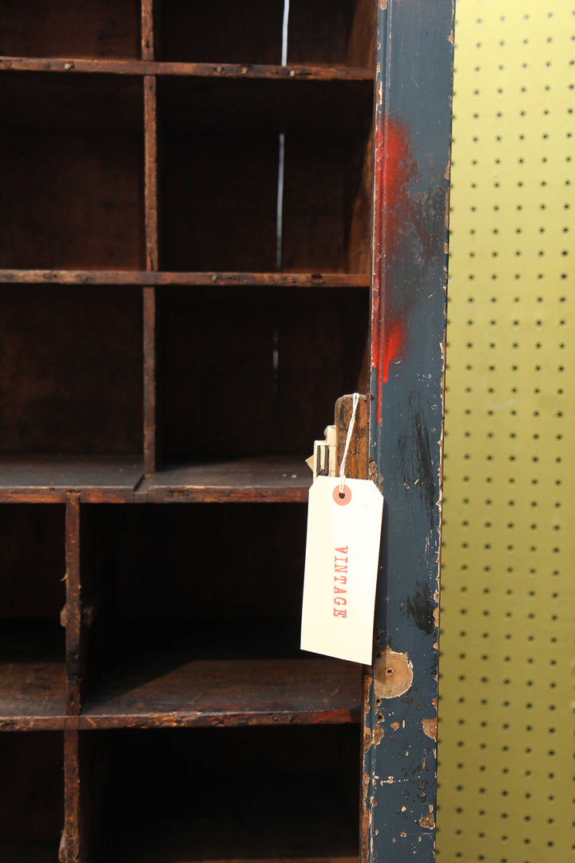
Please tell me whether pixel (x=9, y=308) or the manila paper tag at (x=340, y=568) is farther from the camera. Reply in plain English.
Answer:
I think pixel (x=9, y=308).
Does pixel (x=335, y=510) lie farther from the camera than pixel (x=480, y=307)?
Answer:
no
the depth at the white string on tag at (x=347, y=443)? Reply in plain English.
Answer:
Roughly 525 mm from the viewpoint.
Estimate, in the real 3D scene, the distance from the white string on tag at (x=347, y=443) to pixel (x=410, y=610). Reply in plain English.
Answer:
Straight line: 114 mm.
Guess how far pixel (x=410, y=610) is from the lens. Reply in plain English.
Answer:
About 532 mm.
